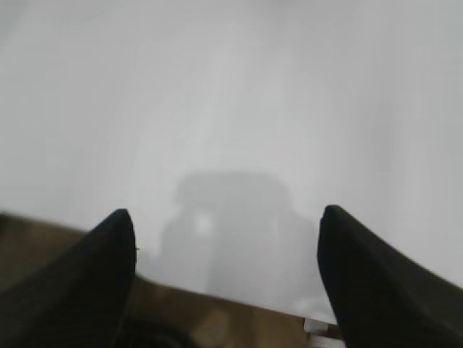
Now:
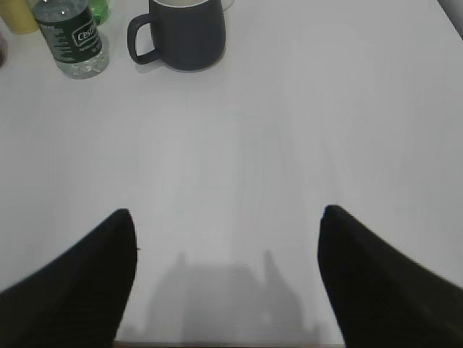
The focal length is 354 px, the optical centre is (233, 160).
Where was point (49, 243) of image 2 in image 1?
[92, 154]
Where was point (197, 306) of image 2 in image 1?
[231, 260]
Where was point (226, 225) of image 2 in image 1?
[278, 182]
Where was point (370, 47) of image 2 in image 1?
out of view
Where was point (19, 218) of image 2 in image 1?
[64, 119]
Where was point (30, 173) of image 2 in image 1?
[80, 71]
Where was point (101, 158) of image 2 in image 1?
[157, 71]
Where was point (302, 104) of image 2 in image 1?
[403, 54]
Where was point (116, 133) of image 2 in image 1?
[177, 43]
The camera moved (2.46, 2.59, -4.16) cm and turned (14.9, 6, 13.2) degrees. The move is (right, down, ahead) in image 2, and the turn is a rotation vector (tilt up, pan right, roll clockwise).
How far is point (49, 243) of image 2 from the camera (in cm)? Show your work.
In image 1: (92, 154)
Lens distortion: small
With the camera's turn undone = (92, 154) rotated by (-14.9, -6, -13.2) degrees = (54, 290)
Parallax in y = 290 − 243 = 47 px
Pixels from centre = 290 − 160 = 130 px
Depth = (focal length × move down − pixels from centre × move ahead) / parallax = (354 × 2.59 − 130 × (-4.16)) / 47 = (916.86 − (-540.8)) / 47 = 1457.66 / 47 = 31.0 cm
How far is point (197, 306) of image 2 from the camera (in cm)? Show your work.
In image 1: (231, 260)
Lens distortion: small
With the camera's turn undone = (231, 260) rotated by (-14.9, -6, -13.2) degrees = (229, 372)
Parallax in y = 372 − 306 = 66 px
Pixels from centre = 372 − 160 = 212 px
Depth = (focal length × move down − pixels from centre × move ahead) / parallax = (354 × 2.59 − 212 × (-4.16)) / 66 = (916.86 − (-881.92)) / 66 = 1798.78 / 66 = 27.3 cm
